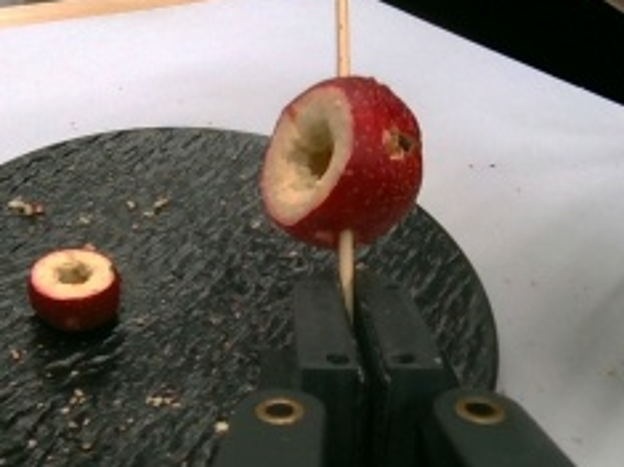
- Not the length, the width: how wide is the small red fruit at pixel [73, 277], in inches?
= 1.1
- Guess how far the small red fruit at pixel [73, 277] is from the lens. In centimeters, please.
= 19.6
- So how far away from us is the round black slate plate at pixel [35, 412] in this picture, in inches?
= 6.5
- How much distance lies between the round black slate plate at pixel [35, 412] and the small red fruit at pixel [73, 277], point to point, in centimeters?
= 5.0
